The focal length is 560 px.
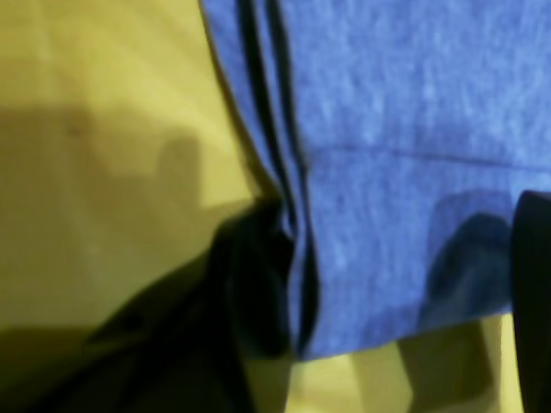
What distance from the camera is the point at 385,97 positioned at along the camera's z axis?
0.117 metres

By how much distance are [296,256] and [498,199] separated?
49 mm

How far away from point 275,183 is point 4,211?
0.165 feet

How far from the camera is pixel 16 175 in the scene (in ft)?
0.398

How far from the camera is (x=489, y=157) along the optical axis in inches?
4.80

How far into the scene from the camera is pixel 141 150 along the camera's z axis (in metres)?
0.122

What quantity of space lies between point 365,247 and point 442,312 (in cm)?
2.3

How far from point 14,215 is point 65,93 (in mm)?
25

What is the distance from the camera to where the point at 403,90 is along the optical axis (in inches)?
4.62

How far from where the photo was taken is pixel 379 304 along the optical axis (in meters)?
0.116

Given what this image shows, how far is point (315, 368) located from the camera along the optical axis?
0.119 m

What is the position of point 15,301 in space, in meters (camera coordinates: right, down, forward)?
(-0.048, 0.019, 0.119)

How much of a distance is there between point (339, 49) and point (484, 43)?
32mm

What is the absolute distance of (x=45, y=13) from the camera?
4.90 inches

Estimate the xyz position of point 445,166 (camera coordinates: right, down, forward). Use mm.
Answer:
(38, -9, 122)

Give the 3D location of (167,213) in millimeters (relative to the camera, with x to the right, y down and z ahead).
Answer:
(-20, 2, 121)

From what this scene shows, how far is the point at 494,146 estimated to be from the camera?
12.1 cm

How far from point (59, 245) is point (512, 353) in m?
0.100
